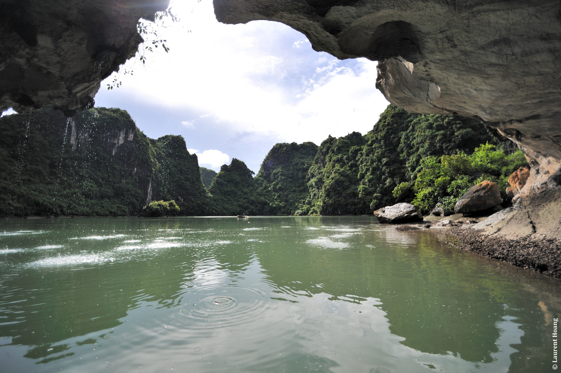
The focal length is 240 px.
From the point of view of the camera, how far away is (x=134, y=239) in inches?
570

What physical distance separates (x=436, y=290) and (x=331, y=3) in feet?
19.5

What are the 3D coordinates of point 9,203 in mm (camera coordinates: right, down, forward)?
(-47682, 2952, 41500)

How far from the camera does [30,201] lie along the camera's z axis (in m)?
44.8

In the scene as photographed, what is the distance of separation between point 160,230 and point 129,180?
65.9 metres

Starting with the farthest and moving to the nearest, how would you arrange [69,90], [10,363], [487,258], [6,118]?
[6,118]
[487,258]
[69,90]
[10,363]

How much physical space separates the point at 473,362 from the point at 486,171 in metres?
25.5

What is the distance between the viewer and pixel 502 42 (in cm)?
421

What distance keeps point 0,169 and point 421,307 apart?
74243mm

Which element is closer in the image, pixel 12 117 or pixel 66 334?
pixel 66 334

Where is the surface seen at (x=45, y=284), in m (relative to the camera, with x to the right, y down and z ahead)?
(-5.88, 2.44, 5.88)

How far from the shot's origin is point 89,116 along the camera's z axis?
72.7m

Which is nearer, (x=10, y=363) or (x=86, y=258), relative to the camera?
(x=10, y=363)

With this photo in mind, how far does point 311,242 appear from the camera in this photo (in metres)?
12.9

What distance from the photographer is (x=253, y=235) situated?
1755 centimetres

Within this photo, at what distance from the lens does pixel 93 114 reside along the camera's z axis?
74.5 metres

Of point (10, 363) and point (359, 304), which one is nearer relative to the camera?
point (10, 363)

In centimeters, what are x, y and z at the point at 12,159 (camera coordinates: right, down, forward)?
(-5938, -610, 5228)

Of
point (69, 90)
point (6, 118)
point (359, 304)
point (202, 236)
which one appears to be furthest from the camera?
point (6, 118)

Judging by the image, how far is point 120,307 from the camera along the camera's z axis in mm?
4477

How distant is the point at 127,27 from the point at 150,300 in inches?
244

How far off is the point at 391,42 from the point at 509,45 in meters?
2.03

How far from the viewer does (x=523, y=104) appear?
19.3ft
